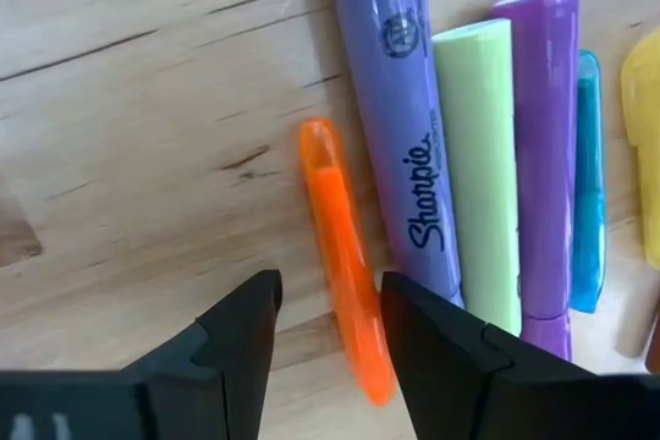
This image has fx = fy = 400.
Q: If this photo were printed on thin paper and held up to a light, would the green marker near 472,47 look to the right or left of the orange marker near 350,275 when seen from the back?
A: left
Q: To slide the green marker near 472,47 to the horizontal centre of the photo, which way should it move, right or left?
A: left
